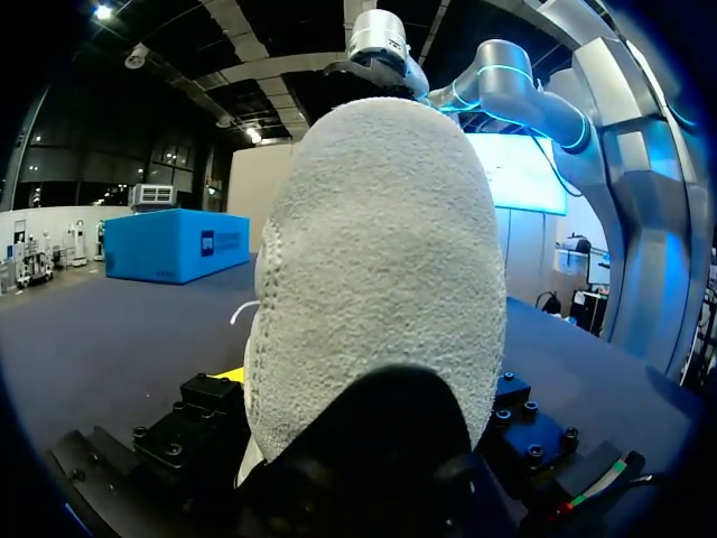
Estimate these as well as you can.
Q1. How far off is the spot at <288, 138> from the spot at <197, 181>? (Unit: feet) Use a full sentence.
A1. The segment joining the spot at <197, 181> and the spot at <288, 138> has a length of 8.9 feet.

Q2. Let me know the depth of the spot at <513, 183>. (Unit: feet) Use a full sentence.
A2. The spot at <513, 183> sits 4.9 feet from the camera.

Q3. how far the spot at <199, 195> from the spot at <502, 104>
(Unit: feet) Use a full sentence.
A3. Measured in 3D, the distance from the spot at <199, 195> to the spot at <502, 104> is 22.0 feet.

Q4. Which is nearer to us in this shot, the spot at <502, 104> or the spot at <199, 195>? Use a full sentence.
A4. Of the spot at <502, 104> and the spot at <199, 195>, the shallower in depth is the spot at <502, 104>.

